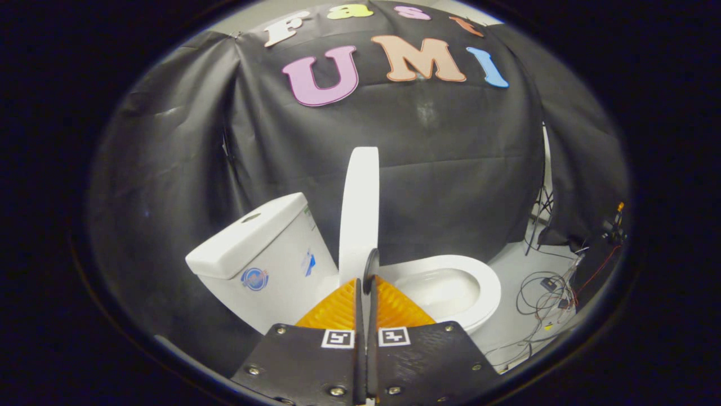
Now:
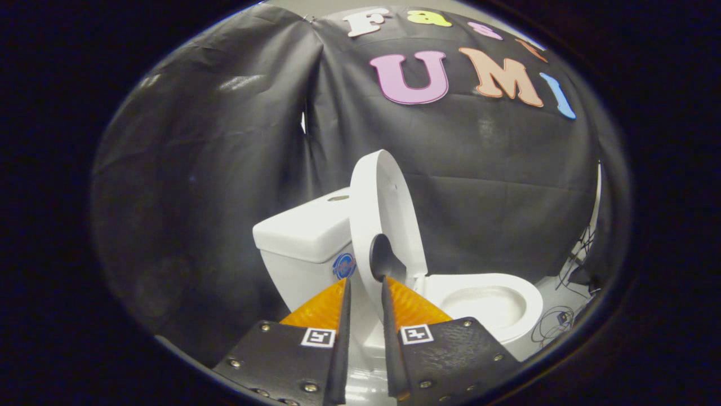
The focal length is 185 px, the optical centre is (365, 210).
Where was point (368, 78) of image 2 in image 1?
[281, 87]
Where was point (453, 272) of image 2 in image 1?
[399, 260]
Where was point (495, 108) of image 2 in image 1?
[411, 91]
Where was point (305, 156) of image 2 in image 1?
[230, 178]
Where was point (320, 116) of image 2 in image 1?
[237, 135]
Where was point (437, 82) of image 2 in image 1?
[347, 77]
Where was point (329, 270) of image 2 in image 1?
[239, 284]
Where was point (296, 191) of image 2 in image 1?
[228, 214]
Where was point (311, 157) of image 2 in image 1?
[236, 177]
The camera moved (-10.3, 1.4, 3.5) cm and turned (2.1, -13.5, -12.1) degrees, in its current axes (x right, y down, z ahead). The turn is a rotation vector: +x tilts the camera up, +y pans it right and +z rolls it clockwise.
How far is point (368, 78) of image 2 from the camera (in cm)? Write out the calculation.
In image 1: (281, 87)
Lens distortion: too large to triangulate
Estimated depth ≈ 60.9 cm
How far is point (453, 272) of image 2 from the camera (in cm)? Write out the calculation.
In image 1: (399, 260)
Lens distortion: too large to triangulate
Estimated depth ≈ 74.9 cm
